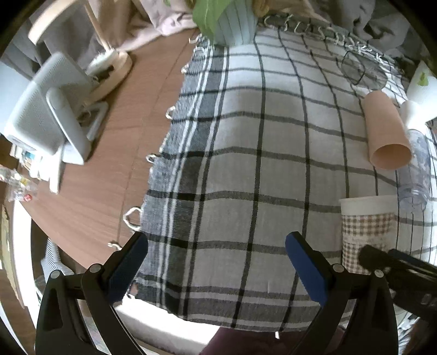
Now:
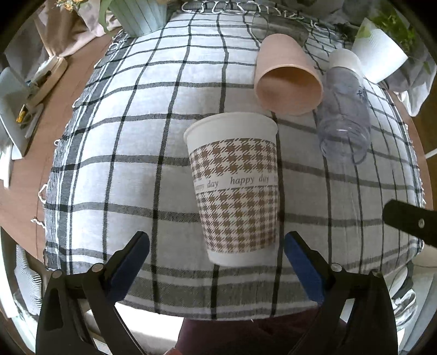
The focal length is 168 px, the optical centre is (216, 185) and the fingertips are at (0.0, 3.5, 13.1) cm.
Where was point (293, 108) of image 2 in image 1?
[388, 167]
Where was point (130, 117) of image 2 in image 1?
[267, 153]
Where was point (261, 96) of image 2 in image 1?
[373, 157]
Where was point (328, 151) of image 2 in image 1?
[404, 204]
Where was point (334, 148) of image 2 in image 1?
[407, 202]
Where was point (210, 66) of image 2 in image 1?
[327, 110]
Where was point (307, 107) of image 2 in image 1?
[396, 167]
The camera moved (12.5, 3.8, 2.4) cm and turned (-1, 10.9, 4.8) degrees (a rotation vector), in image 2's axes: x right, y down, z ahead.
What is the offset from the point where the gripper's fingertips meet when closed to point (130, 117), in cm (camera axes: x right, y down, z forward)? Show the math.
Match in image 1: (267, 153)
Lens distortion: too large to triangulate
Depth by eye ~ 17.3 cm
Right of the camera ~ -10.5 cm
Down from the camera ~ -8.2 cm
Offset = (right, down, depth) - fingertips = (-10.5, -8.2, 17.3) - (0.0, 3.5, 13.1) = (-10.5, -11.7, 4.2) cm
Is that point where the fingertips would close? no
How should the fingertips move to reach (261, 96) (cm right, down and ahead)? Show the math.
Match in image 1: (373, 157)
Lens distortion: too large to triangulate
Depth by eye ~ 15.8 cm
Right of the camera ~ 4.8 cm
Down from the camera ~ -9.6 cm
Offset = (right, down, depth) - fingertips = (4.8, -9.6, 15.8) - (0.0, 3.5, 13.1) = (4.8, -13.1, 2.7) cm
Is that point where the fingertips would close? no
